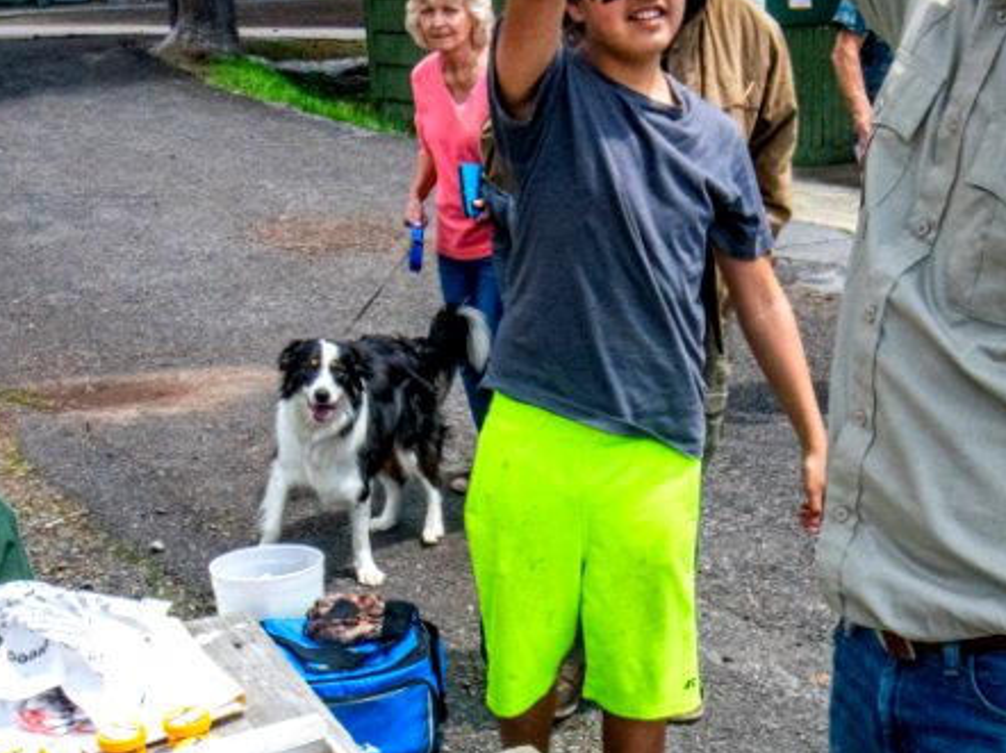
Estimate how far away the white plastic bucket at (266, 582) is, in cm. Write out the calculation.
Edges: (210, 582), (325, 582)
True size ≈ 33.7 cm
Size in pixels = 325 - 210 = 115 px
Focal length ≈ 1620 px
Depth = focal length · true size / size in pixels = 1620 · 33.7 / 115 = 474.7 cm
